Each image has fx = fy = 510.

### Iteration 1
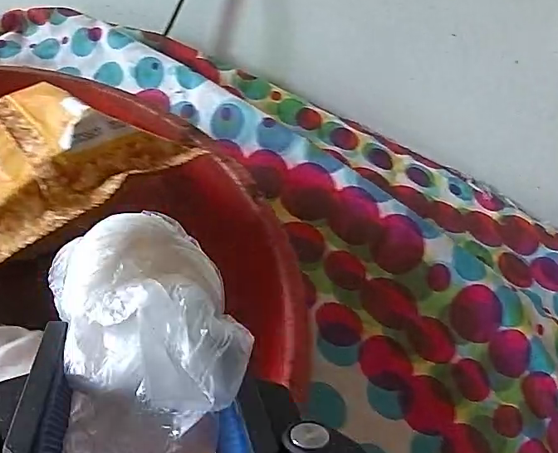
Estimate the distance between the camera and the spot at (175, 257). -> 11.9 cm
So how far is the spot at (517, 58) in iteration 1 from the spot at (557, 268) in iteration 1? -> 14.7 cm
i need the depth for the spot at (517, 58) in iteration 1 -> 32.7 cm

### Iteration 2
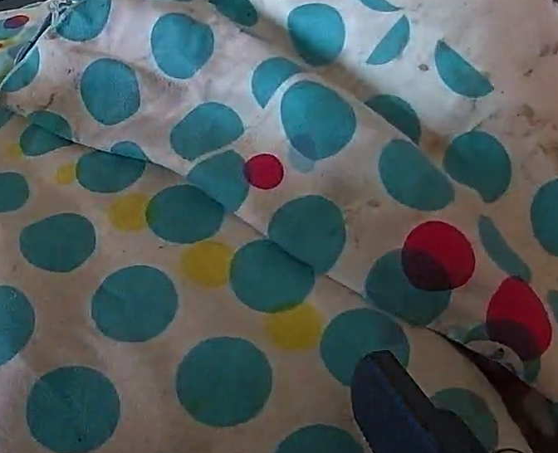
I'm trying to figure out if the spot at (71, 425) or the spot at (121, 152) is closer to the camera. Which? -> the spot at (71, 425)
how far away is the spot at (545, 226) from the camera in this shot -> 15.5 cm
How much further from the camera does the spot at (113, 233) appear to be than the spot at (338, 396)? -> 2.5 cm

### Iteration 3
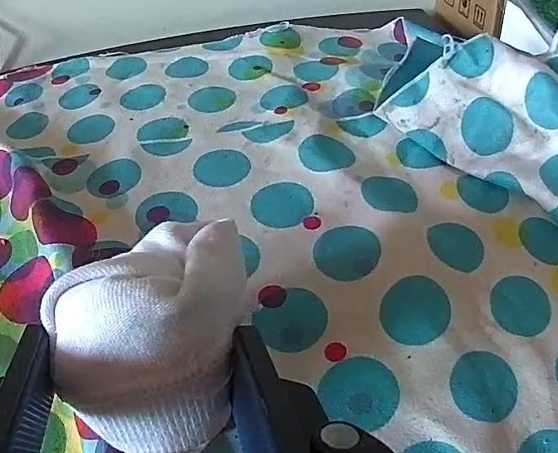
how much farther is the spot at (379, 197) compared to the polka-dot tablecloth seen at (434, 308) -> 3.9 cm
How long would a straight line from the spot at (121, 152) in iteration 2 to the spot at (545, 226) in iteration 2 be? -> 14.7 cm
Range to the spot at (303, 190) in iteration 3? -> 22.3 cm
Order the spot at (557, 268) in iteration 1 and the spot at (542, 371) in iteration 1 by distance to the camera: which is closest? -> the spot at (542, 371) in iteration 1
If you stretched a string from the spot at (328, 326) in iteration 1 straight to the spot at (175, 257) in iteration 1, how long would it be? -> 14.4 cm
